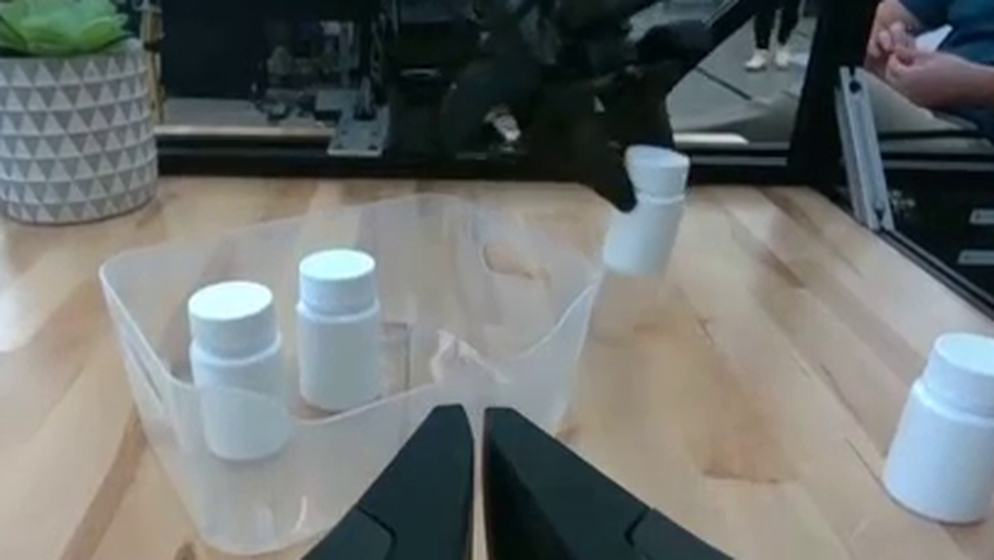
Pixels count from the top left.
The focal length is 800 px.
1. If this photo were printed on thin paper, held up to a light and viewed from the back, on which side would the bottle at pixel column 339, row 305 be: right or left?
Right.
2. Sliding the camera sideways to get the white cap at pixel column 231, row 318 out of the shot quickest, which way should it move, right or left?
Right.
